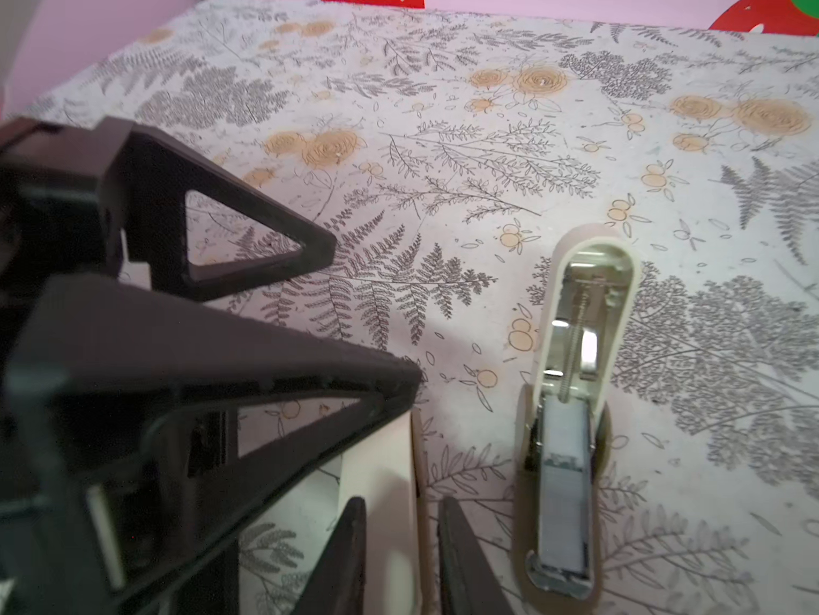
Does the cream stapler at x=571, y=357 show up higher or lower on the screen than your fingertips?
higher
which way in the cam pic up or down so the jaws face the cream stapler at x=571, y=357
up
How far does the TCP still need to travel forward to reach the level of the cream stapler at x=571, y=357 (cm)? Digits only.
4.0
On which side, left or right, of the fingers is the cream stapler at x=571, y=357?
right
